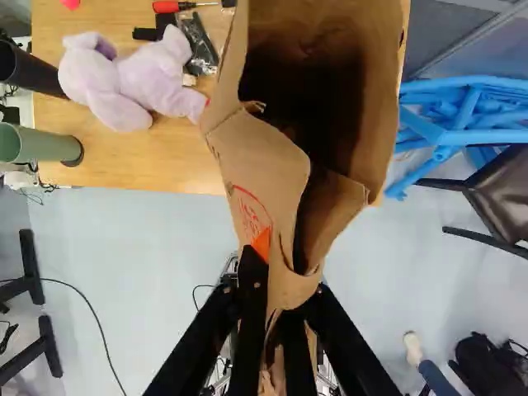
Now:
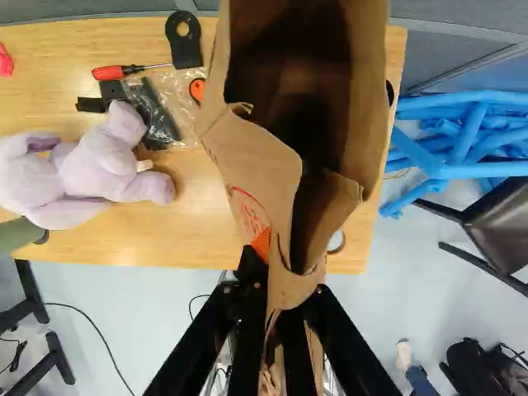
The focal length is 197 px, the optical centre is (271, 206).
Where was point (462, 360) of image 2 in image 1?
[472, 357]
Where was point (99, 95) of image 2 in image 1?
[154, 26]
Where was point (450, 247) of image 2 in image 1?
[455, 230]
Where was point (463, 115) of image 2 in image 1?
[459, 99]
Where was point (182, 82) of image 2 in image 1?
[226, 18]
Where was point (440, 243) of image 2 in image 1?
[445, 227]
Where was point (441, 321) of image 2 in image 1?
[449, 312]
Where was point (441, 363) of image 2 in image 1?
[450, 361]
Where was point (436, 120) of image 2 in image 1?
[436, 103]
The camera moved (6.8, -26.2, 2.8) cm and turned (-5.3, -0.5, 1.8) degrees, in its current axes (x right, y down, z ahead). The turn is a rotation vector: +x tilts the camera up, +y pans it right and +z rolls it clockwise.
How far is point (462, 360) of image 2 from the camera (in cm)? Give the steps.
Same point in image 1: (472, 357)
Lens distortion: too large to triangulate
Estimated depth ≈ 145.3 cm
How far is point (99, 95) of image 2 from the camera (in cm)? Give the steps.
Same point in image 1: (154, 26)
Lens distortion: too large to triangulate
Estimated depth ≈ 44.3 cm
